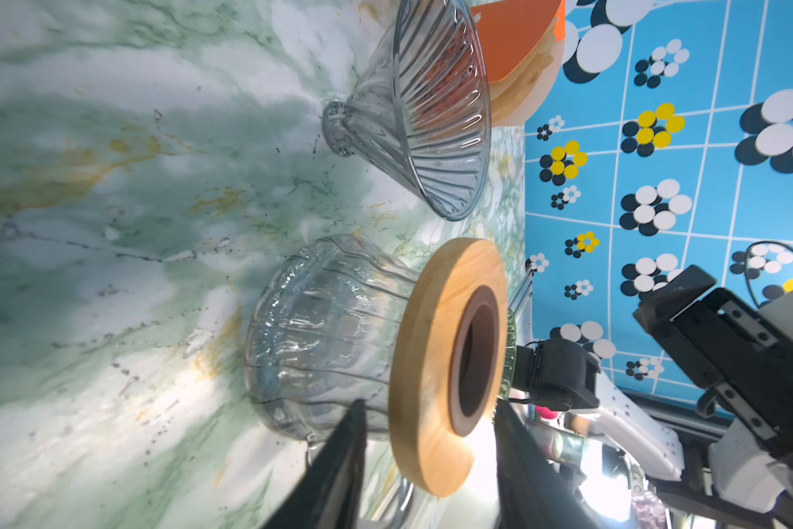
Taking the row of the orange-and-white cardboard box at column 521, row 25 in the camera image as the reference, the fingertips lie below it.
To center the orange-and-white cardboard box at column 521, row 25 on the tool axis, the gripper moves 7.9 cm right and 12.7 cm up.
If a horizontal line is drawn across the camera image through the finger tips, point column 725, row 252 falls above it.
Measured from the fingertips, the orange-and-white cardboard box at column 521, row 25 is 27.5 cm away.
